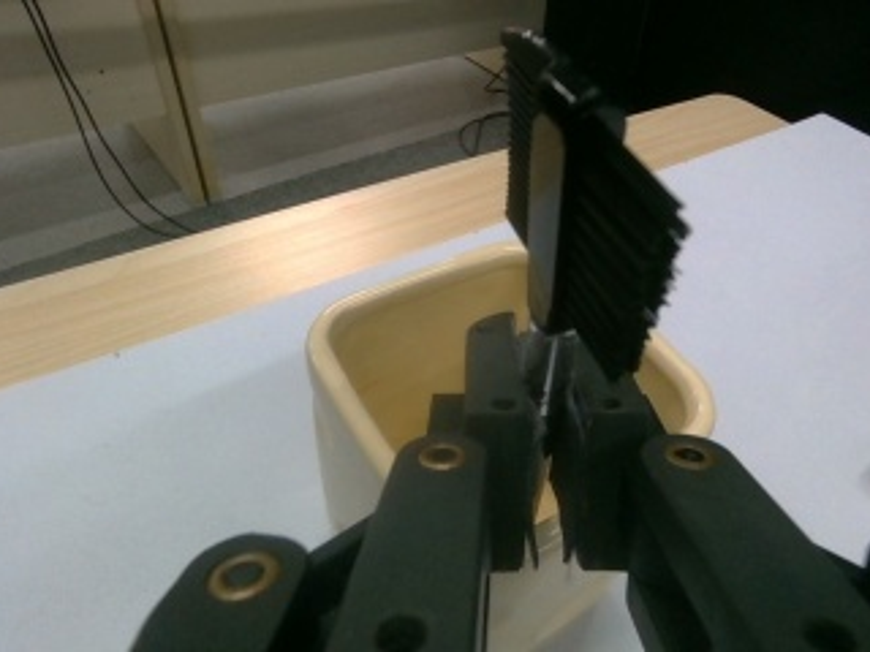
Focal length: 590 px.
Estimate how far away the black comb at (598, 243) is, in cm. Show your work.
Actual size ~ 3.3 cm
Edge pixels: (593, 88), (602, 368)
Apparent size = sqrt((602 - 593)**2 + (368 - 88)**2) = 280 px
Depth = focal length * actual size / apparent size = 590 * 3.3 / 280 = 7.0 cm
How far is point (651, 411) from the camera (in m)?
0.08
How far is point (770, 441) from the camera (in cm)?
27.1
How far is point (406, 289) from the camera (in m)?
0.16
